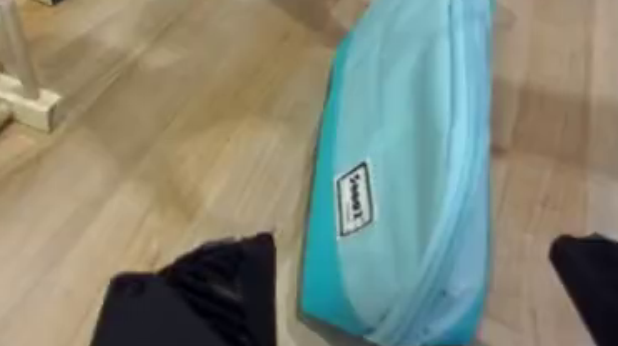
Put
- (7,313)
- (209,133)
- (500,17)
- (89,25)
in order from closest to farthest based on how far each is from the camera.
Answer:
(7,313) < (209,133) < (89,25) < (500,17)

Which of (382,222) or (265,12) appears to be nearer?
(382,222)

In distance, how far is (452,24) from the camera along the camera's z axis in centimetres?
22.2

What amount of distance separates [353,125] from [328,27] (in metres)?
0.190

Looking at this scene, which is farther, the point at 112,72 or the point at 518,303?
the point at 112,72

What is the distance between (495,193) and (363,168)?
12.4 cm

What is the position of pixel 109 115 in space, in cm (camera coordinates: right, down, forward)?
(-11.0, -3.2, 33.1)

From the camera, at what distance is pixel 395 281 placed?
216 mm

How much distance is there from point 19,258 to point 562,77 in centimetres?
35.5

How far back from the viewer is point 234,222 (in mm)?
292

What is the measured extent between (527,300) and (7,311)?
230 mm

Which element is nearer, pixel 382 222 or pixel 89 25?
pixel 382 222

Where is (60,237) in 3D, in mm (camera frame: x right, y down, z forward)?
(-113, 29, 271)

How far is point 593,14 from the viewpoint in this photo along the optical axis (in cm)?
49.1

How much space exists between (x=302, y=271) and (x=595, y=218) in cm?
16.6

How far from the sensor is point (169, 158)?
12.40 inches

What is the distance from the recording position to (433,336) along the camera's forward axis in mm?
211

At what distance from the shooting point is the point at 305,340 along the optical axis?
0.834 ft

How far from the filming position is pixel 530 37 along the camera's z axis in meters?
0.452

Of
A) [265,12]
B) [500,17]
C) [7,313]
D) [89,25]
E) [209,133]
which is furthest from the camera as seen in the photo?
[500,17]

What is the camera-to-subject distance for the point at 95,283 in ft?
0.844

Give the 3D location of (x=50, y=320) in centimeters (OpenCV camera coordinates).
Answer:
(-10.6, 6.1, 24.2)

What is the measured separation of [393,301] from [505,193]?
5.75 inches
